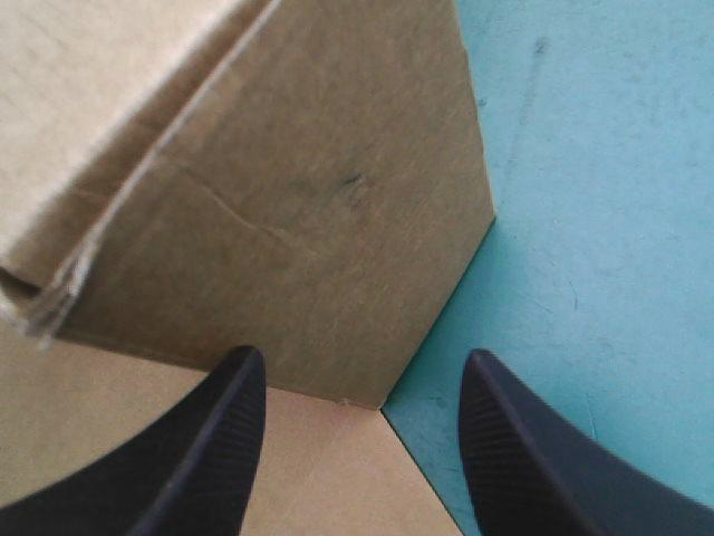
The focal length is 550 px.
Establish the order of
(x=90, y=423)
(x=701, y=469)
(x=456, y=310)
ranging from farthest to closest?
(x=90, y=423)
(x=456, y=310)
(x=701, y=469)

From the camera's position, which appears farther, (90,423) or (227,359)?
(90,423)

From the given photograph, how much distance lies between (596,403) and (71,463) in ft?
0.828

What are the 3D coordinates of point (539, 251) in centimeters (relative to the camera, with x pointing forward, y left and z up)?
(24.1, -8.0, -0.4)

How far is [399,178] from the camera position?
140mm

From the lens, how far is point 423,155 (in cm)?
14.3

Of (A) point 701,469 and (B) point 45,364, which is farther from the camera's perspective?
(B) point 45,364

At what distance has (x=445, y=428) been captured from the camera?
23.3 centimetres

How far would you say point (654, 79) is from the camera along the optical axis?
0.246m

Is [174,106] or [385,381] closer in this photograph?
[174,106]

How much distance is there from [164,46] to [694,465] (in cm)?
22.2

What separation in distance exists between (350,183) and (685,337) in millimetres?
164

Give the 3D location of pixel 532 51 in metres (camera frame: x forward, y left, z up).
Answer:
(0.268, -0.085, 0.092)

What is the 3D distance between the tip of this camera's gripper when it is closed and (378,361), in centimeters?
8.8

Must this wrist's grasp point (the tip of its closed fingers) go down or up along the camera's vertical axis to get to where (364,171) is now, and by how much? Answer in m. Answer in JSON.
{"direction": "up", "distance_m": 0.048}

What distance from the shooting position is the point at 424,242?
0.590ft

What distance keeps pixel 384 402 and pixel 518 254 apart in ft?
0.289

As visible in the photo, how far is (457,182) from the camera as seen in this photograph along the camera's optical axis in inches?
6.84

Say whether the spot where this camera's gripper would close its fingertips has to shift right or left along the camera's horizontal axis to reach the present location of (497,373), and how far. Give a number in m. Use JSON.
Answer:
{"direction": "right", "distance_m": 0.026}

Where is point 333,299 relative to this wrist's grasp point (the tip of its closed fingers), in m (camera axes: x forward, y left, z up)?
(0.025, 0.007, 0.017)

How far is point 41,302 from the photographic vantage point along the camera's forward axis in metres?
0.077

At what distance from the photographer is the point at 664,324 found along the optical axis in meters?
0.217

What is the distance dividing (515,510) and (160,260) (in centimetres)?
6.8

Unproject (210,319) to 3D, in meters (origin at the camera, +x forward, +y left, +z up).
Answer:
(0.109, 0.029, -0.015)

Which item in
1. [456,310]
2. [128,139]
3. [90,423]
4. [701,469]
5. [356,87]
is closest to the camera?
[128,139]

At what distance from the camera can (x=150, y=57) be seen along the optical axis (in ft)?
0.259

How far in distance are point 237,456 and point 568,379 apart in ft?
0.538
